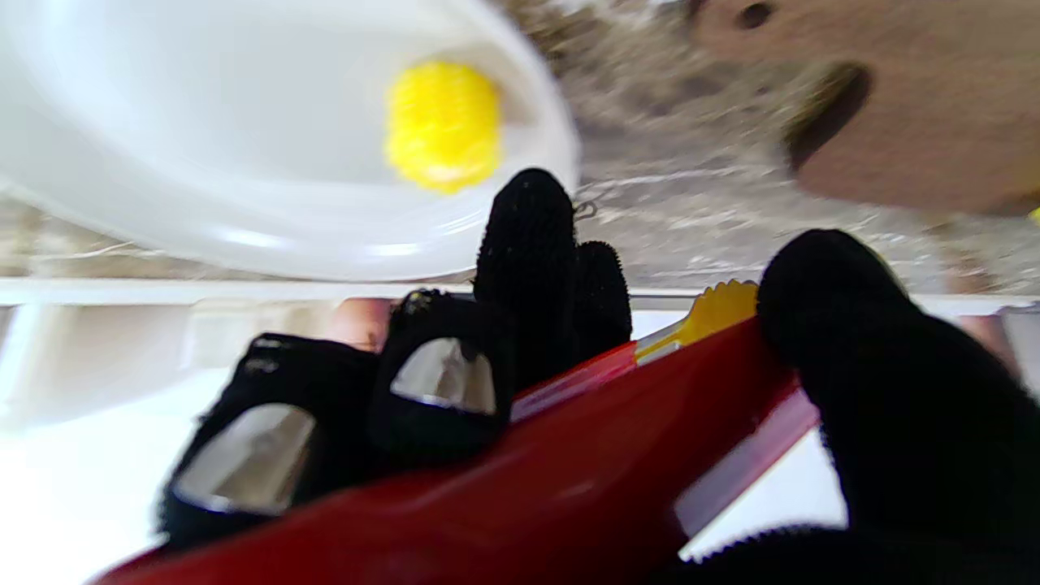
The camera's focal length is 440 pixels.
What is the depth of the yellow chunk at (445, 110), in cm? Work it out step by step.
True size ≈ 4.6 cm
Edges: (439, 191), (450, 62)
Size in the image = sqrt((450 - 439)^2 + (191 - 62)^2) = 129 px
Depth = focal length * true size / size in the image = 440 * 4.6 / 129 = 15.7 cm
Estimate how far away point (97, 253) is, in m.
0.380
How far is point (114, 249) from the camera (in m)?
0.367
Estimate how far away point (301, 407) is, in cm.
6.2
